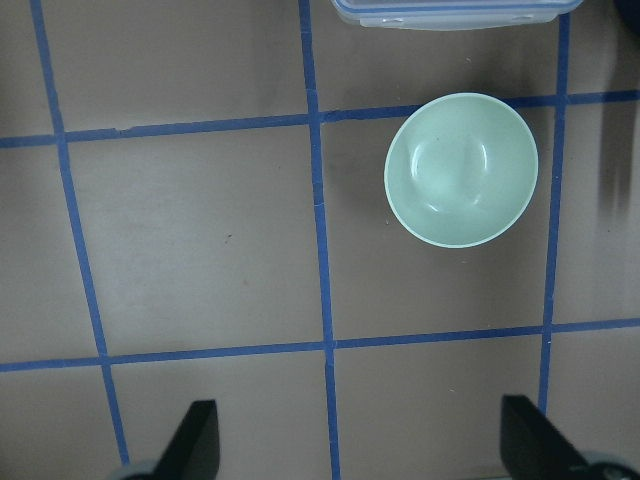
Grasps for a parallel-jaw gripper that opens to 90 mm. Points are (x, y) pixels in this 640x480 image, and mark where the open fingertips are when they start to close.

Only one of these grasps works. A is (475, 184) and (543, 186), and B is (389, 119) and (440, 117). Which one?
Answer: A

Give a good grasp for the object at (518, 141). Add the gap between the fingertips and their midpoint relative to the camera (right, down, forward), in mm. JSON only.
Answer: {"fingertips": [[419, 246], [445, 184]], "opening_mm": 63, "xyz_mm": [104, -23, 441]}

